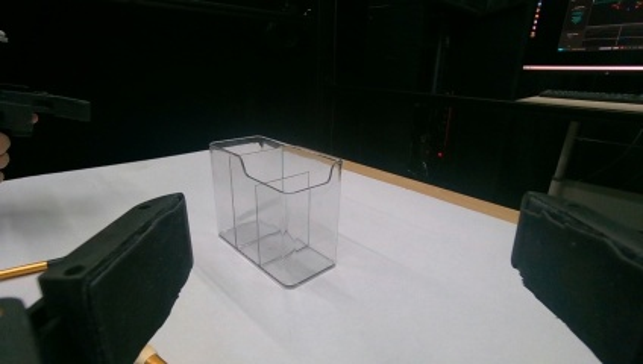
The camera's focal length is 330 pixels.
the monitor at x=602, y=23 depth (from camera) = 1.127 meters
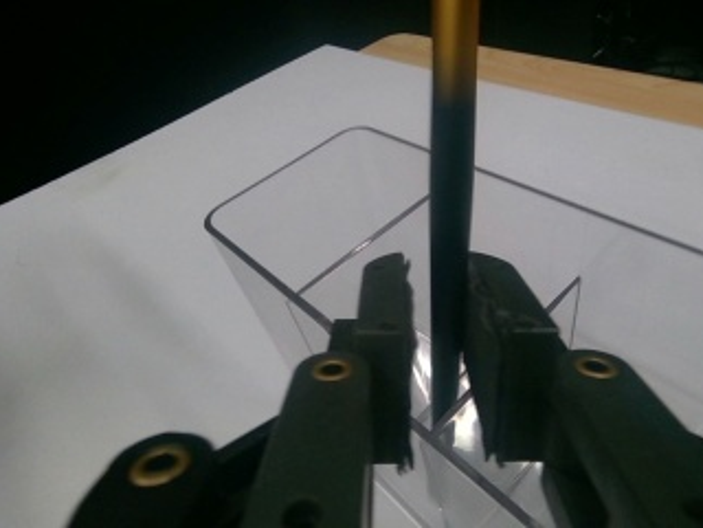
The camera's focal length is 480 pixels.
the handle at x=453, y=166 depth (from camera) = 0.072 meters
